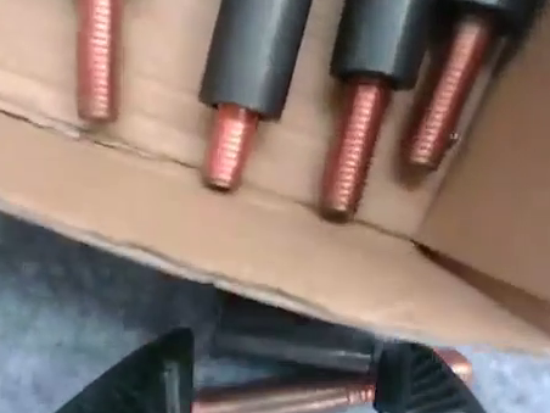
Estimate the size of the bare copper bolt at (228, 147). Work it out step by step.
Actual size: about 1.8 cm
Opposite edges: (217, 189), (240, 106)
Size in pixels = sqrt((240 - 217)^2 + (189 - 106)^2) = 86 px
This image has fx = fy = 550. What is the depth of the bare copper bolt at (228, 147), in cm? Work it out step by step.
Distance = focal length * actual size / size in pixels = 550 * 1.8 / 86 = 11.5 cm
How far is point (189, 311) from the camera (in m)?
0.130
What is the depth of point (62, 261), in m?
0.133
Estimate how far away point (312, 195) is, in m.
0.123
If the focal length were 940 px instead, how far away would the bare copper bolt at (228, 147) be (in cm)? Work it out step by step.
Distance = focal length * actual size / size in pixels = 940 * 1.8 / 86 = 19.7 cm
